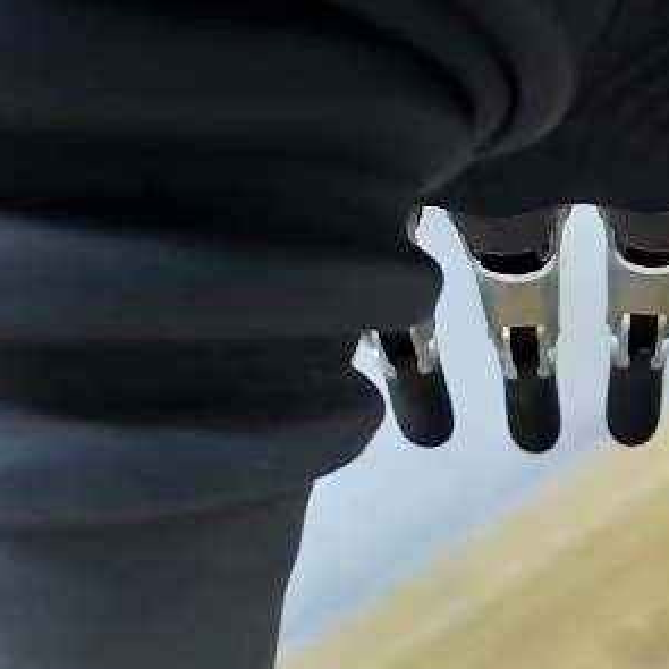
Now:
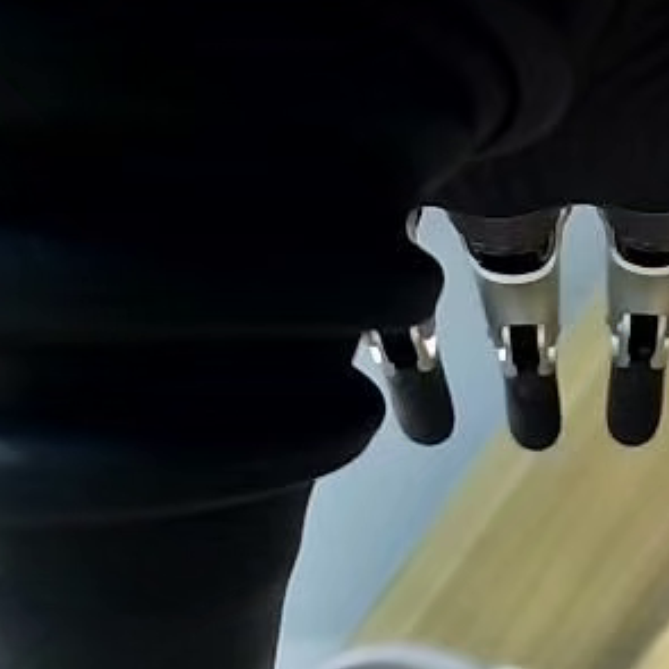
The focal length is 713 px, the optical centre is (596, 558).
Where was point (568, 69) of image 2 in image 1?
on the gripper
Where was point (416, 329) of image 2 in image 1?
on the gripper
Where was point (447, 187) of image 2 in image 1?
on the gripper
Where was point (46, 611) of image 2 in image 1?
on the gripper
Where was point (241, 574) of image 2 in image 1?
on the gripper
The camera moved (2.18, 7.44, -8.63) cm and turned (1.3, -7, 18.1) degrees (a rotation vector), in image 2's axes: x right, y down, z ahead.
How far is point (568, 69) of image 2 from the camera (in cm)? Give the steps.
Match in image 1: it moves with the camera, so can't triangulate
Estimated depth: about 5.8 cm
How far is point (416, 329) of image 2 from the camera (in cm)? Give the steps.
Match in image 1: it moves with the camera, so can't triangulate
Estimated depth: about 13.7 cm
